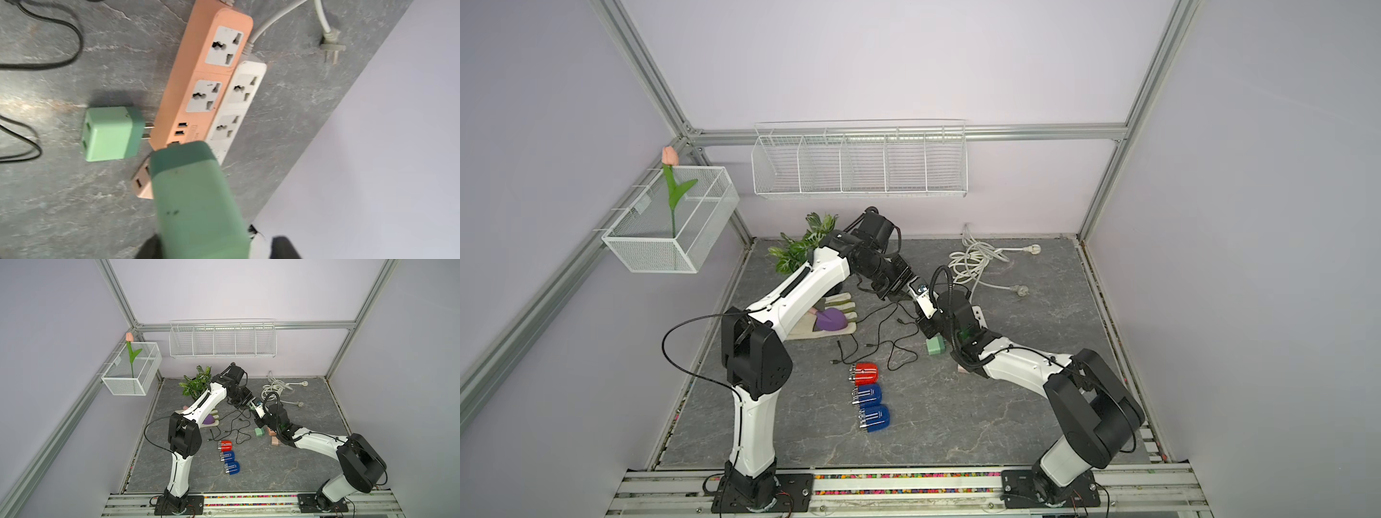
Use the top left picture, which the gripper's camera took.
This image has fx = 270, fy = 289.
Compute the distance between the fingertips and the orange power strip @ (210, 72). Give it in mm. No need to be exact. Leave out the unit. 171
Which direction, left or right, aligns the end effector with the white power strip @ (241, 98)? right
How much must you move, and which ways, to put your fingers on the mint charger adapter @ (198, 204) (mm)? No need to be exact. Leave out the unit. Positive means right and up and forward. [-4, 26, -4]
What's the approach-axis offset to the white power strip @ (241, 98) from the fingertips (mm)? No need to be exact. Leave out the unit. 206
